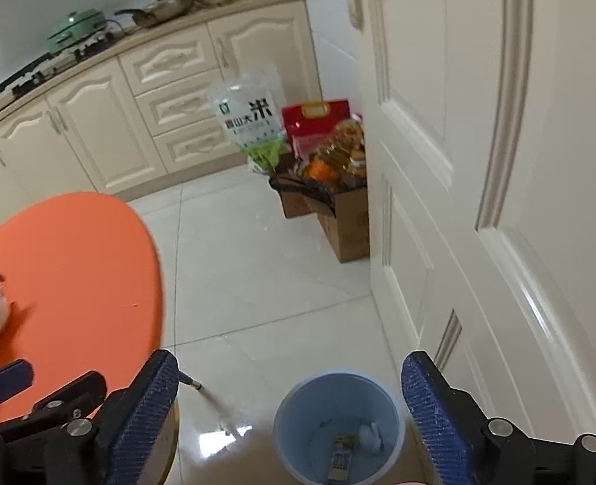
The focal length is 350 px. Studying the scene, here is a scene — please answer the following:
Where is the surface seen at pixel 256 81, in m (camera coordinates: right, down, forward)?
(-0.174, -0.697, 1.400)

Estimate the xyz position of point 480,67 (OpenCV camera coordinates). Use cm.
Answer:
(16.1, -15.6, 25.2)

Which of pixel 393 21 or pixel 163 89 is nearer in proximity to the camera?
pixel 393 21

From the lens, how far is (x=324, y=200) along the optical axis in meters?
1.08

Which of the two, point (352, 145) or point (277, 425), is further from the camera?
point (352, 145)

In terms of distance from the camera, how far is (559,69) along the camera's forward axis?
0.17 metres

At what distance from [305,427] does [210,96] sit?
4.394ft

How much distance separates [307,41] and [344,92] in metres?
0.39

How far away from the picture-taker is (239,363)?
1040 mm

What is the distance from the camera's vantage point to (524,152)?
24.1 cm

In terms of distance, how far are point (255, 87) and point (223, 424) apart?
128.7 centimetres

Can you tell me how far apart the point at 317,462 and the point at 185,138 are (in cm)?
146.1

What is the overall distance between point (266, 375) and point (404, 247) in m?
0.59

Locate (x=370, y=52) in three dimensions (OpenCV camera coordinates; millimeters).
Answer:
(119, -312, 509)

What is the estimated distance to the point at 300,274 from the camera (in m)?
1.24

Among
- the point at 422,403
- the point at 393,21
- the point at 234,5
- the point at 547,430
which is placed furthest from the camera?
the point at 234,5

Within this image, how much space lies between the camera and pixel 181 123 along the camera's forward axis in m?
1.52

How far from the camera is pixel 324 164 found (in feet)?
3.62

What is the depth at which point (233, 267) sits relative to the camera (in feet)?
4.31

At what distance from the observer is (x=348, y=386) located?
0.72m

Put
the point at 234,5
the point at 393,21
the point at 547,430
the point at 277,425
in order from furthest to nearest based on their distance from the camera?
the point at 234,5
the point at 277,425
the point at 393,21
the point at 547,430

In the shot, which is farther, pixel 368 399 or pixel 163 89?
pixel 163 89

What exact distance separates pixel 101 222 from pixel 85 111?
1.34 m
